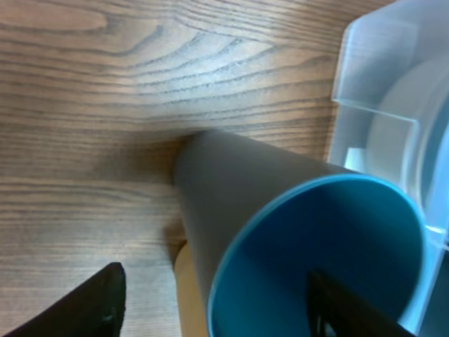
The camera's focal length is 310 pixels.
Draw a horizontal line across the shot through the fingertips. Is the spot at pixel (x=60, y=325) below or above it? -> below
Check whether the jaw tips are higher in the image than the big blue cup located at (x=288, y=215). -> no
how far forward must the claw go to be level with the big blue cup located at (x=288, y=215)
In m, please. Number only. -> 0.099
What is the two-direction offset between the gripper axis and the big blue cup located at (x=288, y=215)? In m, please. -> 0.048 right and 0.046 down
